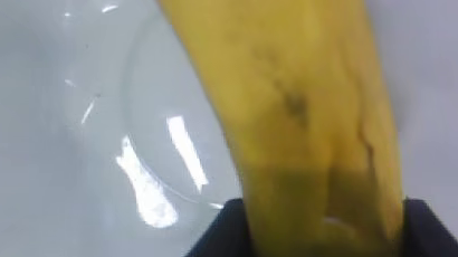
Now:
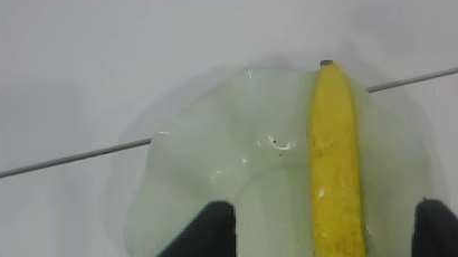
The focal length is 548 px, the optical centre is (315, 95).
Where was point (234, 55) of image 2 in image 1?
out of view
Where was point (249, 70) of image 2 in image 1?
out of view
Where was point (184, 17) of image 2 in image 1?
out of view
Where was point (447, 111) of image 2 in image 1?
out of view
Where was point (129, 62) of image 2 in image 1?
out of view
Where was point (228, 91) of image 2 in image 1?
out of view
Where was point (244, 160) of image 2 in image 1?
out of view
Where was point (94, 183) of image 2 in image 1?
out of view
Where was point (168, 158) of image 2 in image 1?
out of view
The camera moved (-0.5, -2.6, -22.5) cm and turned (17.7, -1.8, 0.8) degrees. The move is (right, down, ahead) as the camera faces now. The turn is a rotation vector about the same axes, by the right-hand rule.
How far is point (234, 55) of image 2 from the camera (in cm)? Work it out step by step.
Same point in image 1: out of view, so can't triangulate
Depth by eye ~ 48.3 cm
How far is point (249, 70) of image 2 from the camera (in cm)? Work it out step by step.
Same point in image 1: out of view, so can't triangulate
Depth by eye ~ 42.9 cm
